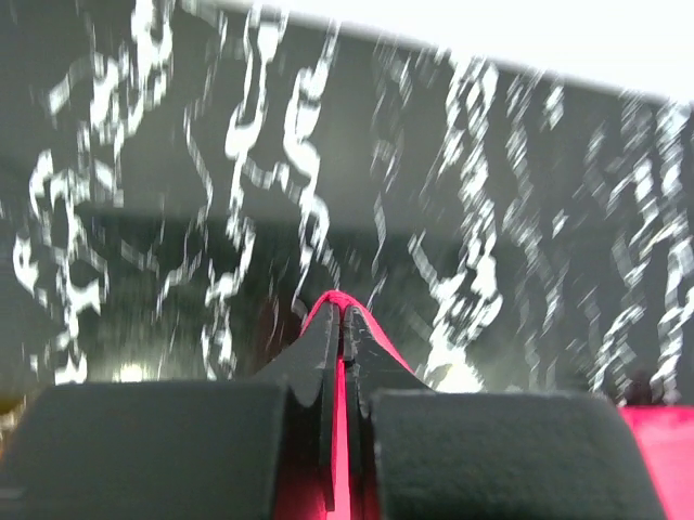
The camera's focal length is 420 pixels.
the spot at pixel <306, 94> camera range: 30.5 cm
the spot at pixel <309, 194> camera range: 29.9 cm
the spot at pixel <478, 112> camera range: 34.1 cm
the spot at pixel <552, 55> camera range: 34.4 cm
